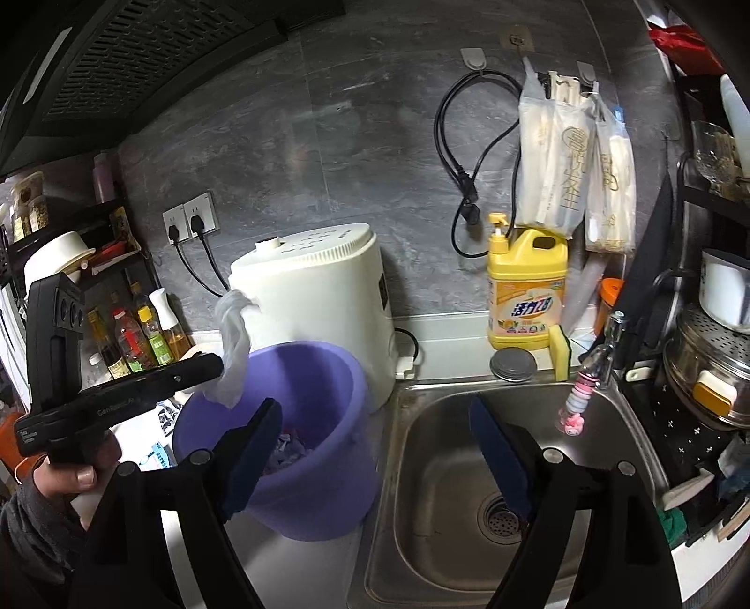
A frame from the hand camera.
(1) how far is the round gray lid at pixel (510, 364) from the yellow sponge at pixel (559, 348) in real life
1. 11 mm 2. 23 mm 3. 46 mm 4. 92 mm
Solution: 4.
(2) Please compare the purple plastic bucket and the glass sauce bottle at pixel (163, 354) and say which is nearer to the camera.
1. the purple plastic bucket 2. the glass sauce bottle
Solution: 1.
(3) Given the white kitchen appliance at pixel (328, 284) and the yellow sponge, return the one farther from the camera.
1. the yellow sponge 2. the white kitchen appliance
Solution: 1.
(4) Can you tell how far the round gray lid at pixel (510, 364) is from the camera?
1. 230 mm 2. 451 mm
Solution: 2.
